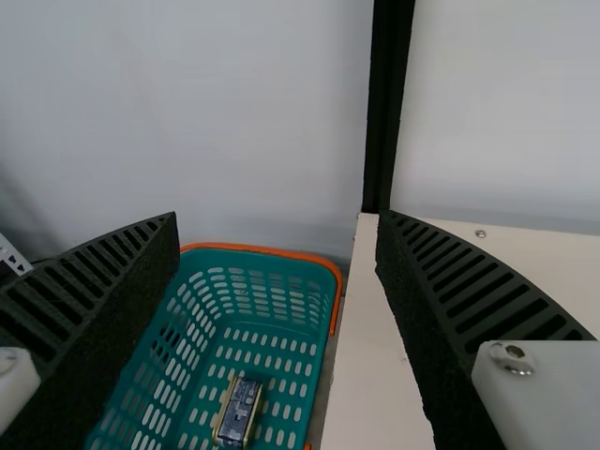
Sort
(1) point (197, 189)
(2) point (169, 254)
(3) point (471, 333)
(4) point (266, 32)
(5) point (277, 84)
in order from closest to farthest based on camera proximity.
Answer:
(3) point (471, 333)
(2) point (169, 254)
(4) point (266, 32)
(5) point (277, 84)
(1) point (197, 189)

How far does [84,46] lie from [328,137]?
1.180 ft

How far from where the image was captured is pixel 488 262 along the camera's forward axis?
3.76 inches

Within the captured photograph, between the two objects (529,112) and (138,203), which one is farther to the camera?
(138,203)

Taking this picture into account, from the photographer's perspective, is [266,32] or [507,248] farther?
[507,248]

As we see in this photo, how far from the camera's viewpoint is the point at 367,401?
0.370 m

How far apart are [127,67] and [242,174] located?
0.227 m

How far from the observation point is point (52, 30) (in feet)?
1.614

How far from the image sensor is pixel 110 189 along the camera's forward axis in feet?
2.351

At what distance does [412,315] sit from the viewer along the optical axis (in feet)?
0.331

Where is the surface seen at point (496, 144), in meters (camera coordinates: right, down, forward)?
(0.265, -0.100, 0.491)

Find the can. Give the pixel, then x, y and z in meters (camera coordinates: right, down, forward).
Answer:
[239,411], at (-0.089, 0.281, 0.532)

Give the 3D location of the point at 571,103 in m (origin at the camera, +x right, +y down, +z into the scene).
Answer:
(0.326, -0.139, 0.436)

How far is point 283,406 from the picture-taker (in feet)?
1.915

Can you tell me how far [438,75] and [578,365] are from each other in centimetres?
44.7

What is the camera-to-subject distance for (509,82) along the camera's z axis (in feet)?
1.426

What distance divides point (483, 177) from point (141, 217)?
646 mm

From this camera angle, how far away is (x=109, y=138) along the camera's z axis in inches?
24.17
